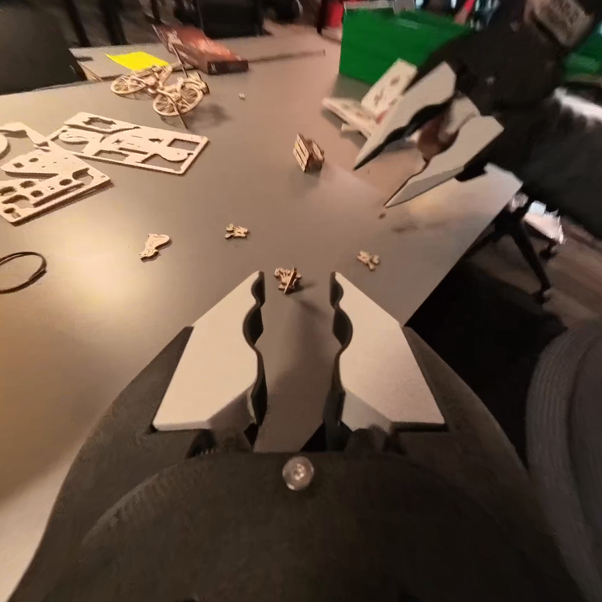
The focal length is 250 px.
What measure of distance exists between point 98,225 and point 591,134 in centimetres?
46.4

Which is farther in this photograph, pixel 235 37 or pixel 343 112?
pixel 235 37

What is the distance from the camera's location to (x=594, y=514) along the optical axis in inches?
5.93

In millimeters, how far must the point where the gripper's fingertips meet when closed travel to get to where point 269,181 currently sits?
197

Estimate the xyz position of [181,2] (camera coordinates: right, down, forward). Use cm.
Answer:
(-76.0, -189.5, 160.1)

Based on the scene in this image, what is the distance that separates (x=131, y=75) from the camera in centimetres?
39.5

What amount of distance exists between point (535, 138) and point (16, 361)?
18.09 inches

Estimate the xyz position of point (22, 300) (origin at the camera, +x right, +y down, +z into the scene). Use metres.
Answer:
(-0.198, 0.000, 0.179)

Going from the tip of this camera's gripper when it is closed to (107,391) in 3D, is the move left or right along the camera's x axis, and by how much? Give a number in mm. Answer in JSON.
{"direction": "left", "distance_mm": 117}

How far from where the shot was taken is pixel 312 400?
0.163 metres

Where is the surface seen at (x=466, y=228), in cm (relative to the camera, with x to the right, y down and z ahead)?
(19.0, -8.3, 29.1)

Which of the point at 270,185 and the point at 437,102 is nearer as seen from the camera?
the point at 437,102

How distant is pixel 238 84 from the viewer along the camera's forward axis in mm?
468

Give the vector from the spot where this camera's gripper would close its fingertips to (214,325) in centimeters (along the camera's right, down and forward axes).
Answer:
(-3.2, 2.4, -5.8)

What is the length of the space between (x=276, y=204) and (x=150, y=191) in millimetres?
131

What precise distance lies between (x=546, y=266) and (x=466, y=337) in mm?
1512

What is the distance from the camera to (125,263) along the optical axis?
0.682 feet

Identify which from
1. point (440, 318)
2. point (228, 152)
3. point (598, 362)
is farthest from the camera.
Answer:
point (440, 318)

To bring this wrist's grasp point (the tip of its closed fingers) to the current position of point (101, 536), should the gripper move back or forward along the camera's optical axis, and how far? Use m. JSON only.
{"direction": "back", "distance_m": 0.110}

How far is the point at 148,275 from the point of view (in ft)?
0.670

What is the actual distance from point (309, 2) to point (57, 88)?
17.428 ft

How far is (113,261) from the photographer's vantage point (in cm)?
20.8

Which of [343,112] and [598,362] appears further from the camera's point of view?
[343,112]

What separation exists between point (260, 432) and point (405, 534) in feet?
0.399

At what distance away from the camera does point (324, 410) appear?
0.528 ft

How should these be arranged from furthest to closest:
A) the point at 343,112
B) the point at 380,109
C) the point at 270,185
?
the point at 380,109 → the point at 343,112 → the point at 270,185

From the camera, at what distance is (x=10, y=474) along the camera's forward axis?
0.127m
